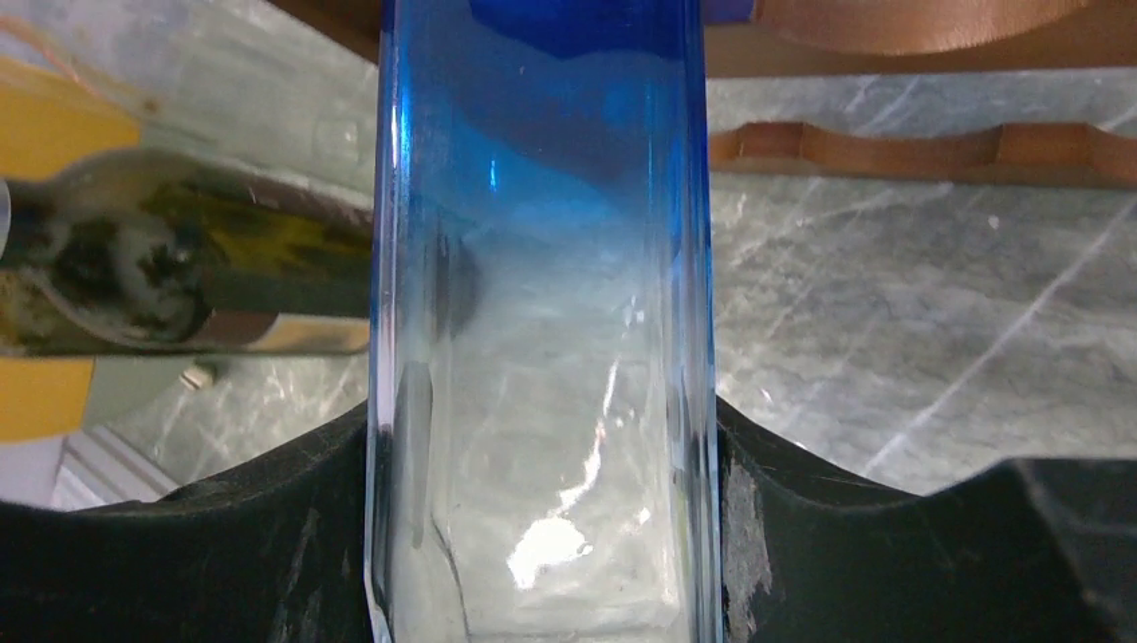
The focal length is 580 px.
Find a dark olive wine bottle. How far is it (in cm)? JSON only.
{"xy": [176, 255], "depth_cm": 20.1}
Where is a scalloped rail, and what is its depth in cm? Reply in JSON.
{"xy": [1067, 154], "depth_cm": 22.1}
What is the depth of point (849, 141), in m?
0.270
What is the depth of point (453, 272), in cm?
9.6
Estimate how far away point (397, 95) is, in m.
0.099
